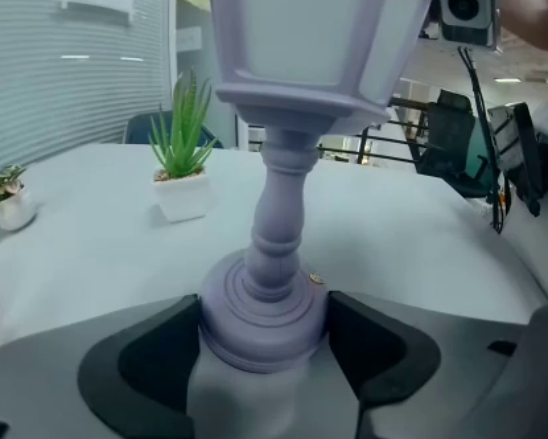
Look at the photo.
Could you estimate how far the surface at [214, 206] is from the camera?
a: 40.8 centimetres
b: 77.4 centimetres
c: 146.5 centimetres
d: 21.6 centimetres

d

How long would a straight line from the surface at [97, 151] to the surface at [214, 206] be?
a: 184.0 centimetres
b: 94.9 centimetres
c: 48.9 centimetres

c

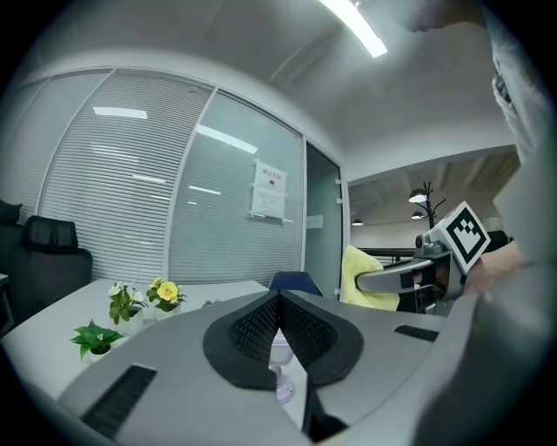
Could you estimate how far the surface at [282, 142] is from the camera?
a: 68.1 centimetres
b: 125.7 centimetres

b

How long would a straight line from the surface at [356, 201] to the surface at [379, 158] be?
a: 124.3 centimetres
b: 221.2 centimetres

a

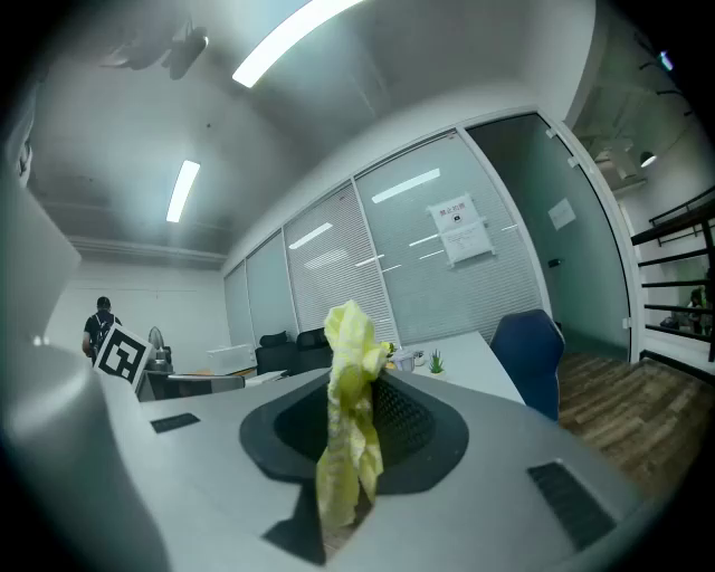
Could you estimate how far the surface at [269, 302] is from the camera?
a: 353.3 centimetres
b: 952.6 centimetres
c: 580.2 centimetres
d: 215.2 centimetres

d

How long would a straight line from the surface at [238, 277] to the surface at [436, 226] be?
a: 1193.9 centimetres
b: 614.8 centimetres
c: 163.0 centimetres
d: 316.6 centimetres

d

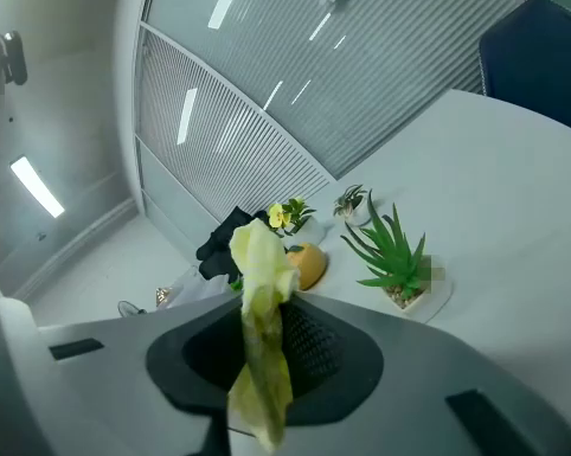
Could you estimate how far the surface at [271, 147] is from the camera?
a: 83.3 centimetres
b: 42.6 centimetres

a

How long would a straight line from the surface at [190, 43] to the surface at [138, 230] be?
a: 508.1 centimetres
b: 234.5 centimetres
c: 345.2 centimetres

c

